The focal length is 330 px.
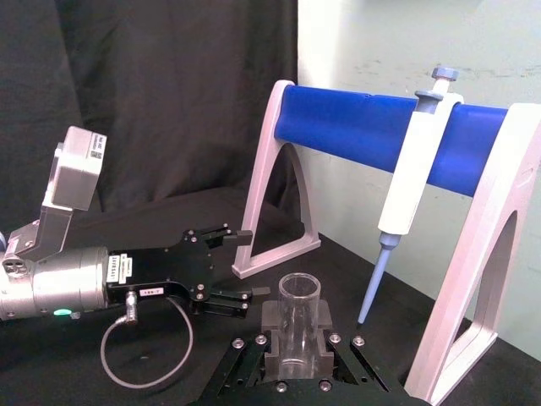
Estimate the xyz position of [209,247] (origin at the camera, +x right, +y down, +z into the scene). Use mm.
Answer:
(-67, 48, 369)

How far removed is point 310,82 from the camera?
95.3 cm

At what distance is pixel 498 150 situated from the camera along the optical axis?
23.9cm

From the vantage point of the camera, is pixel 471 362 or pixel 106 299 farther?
pixel 471 362

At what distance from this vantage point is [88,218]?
661mm

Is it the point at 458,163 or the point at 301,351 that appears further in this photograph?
the point at 458,163

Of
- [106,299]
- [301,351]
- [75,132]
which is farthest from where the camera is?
[106,299]

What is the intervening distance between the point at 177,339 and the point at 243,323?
8.0 centimetres

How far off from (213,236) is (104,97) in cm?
42.1

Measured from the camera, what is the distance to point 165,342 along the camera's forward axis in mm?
383

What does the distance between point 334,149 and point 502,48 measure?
430mm

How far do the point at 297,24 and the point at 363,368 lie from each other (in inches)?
32.18

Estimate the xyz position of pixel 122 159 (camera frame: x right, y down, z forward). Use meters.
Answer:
(-0.298, -0.090, 0.674)

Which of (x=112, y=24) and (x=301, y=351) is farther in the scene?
(x=112, y=24)

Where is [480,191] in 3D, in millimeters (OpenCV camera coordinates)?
(159, -9, 249)

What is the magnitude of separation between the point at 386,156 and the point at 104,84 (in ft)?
1.751

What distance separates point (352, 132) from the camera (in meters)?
0.350

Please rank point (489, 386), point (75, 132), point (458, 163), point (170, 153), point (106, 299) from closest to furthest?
1. point (75, 132)
2. point (458, 163)
3. point (106, 299)
4. point (489, 386)
5. point (170, 153)

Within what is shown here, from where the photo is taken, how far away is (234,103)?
0.762 m

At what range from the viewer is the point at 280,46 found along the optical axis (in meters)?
0.769

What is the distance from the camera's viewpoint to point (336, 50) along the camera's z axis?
0.847 m

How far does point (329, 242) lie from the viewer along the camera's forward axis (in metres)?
0.591

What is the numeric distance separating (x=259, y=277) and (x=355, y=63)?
59.6 centimetres
